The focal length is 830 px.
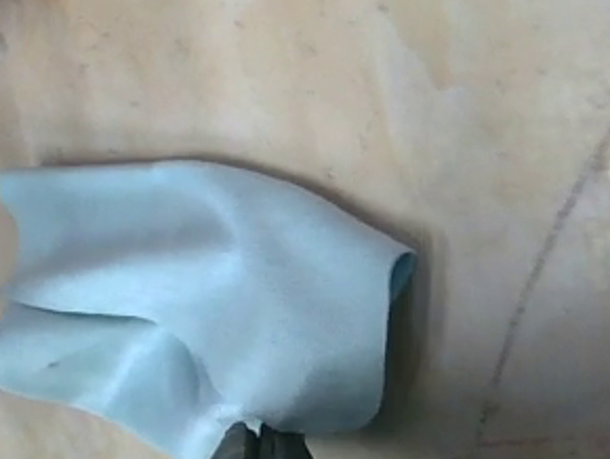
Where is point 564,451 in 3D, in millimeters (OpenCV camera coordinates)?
(35, 30, 108)

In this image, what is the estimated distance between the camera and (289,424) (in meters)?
0.144

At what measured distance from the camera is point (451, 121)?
112 mm

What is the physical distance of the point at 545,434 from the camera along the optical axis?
0.110m

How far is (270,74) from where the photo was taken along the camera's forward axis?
0.457 ft

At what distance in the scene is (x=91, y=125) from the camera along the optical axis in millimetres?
192

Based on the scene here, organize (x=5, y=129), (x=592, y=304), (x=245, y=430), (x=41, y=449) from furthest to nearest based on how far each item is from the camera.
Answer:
(x=41, y=449)
(x=5, y=129)
(x=245, y=430)
(x=592, y=304)

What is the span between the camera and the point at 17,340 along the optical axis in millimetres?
196

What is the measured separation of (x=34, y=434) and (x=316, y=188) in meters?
0.194

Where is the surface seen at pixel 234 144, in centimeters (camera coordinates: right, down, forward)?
(-1.3, -1.5, 15.1)

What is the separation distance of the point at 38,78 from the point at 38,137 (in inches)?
0.65

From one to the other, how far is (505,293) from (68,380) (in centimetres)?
12.2

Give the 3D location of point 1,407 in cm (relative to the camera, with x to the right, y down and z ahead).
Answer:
(-11.7, 6.8, 30.9)

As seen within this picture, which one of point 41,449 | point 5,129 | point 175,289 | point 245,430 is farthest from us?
point 41,449

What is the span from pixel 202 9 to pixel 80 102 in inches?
2.24

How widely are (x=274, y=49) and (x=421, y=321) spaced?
5.0cm

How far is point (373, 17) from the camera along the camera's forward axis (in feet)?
0.390

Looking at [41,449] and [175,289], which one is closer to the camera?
[175,289]

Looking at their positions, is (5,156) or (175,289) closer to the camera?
(175,289)

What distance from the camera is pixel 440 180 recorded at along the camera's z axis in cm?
11.6

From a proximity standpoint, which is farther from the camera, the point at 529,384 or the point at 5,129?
the point at 5,129

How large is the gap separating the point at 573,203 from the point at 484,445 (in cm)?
4.0

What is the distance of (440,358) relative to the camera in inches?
4.82
